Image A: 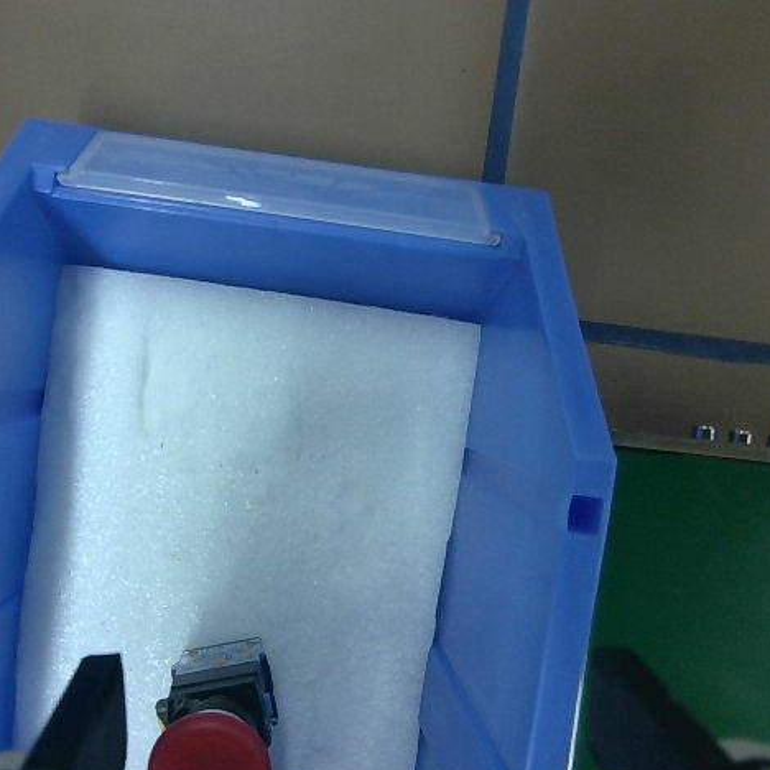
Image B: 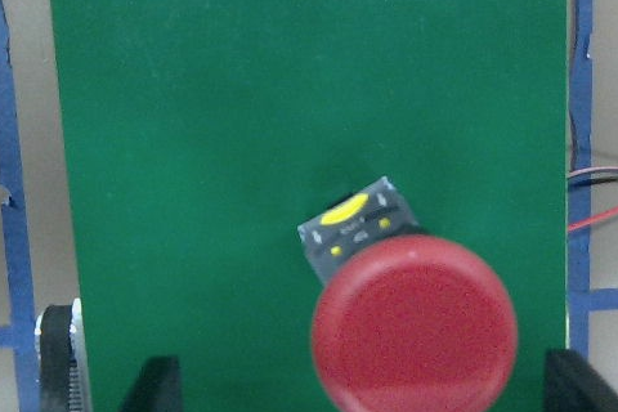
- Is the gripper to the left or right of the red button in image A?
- right
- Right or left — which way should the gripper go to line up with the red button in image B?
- right
